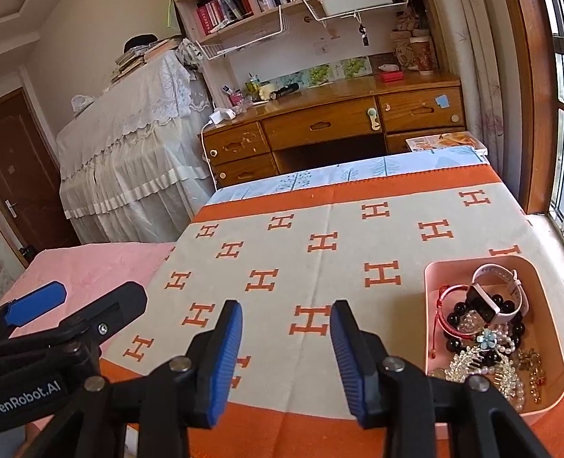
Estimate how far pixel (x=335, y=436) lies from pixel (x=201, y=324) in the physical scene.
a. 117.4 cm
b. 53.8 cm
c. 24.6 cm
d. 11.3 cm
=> c
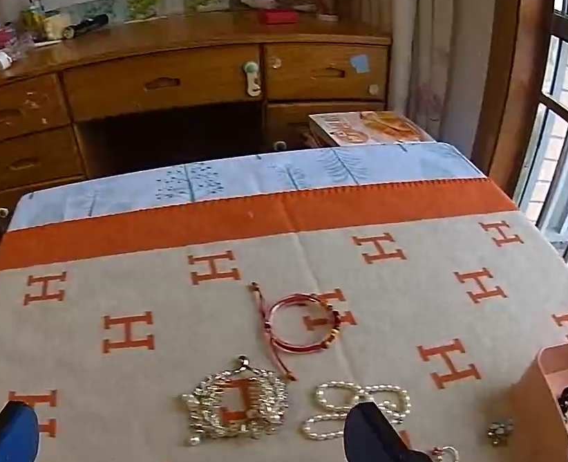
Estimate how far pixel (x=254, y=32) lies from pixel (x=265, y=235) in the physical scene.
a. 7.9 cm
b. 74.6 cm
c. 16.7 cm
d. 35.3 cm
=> b
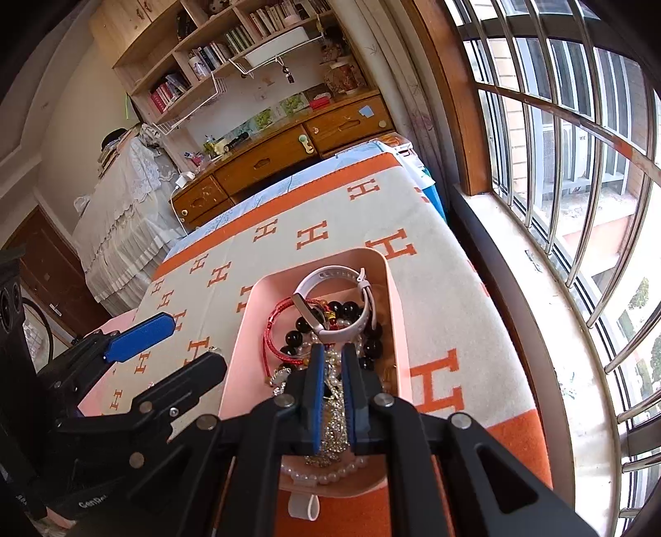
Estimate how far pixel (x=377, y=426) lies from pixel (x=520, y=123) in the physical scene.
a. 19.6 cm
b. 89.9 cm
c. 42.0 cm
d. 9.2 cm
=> b
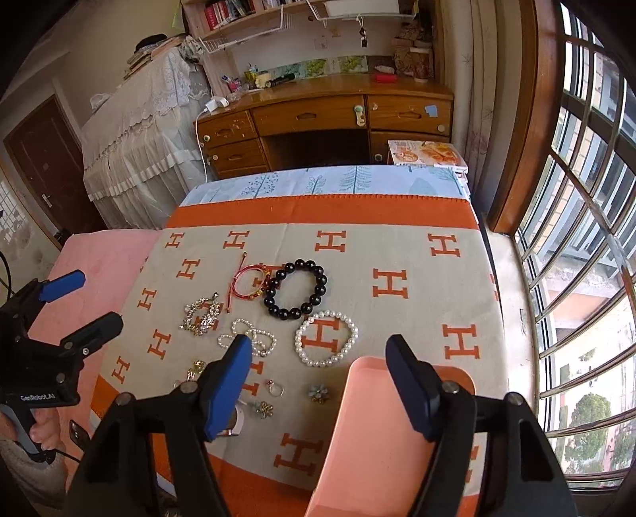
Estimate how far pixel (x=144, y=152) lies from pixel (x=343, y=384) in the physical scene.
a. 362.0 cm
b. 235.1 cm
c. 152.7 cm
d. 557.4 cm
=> c
